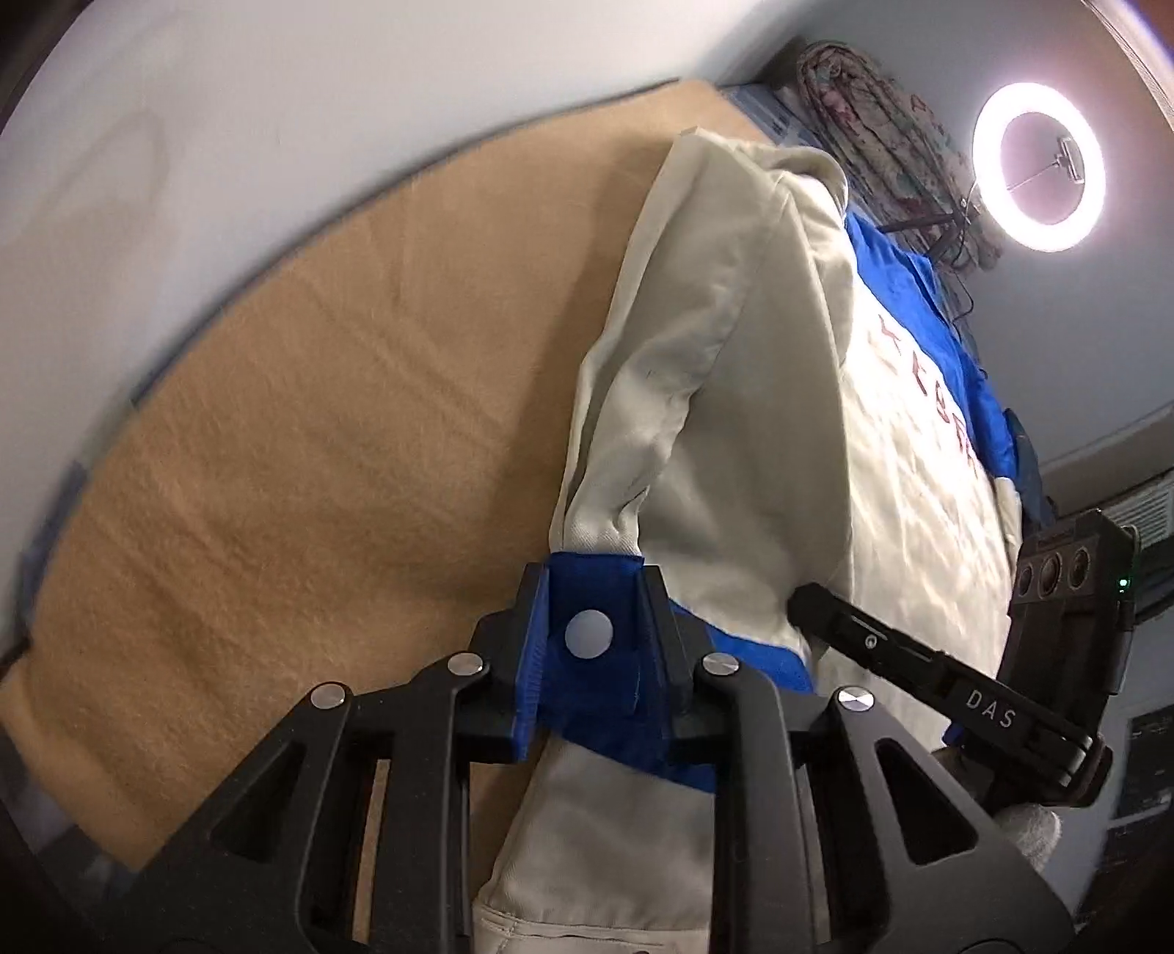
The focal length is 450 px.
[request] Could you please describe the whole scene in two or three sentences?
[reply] A cream and blue garment lies on a tan blanket, and black gripper jaws in the foreground are holding part of its blue trim. Another black device is at the right, near the garment. In the background there are a bright ring light, a bundled floral fabric and pale walls.
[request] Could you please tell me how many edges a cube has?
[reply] Twelve edges
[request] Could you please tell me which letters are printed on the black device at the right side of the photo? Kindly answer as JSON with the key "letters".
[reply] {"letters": "DAS"}
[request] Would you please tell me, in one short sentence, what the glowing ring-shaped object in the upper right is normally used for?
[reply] It is normally used to give even lighting for photos or videos.
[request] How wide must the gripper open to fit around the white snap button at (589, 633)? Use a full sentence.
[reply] Measured across, the white snap button at (589, 633) comes to 0.5 inches.
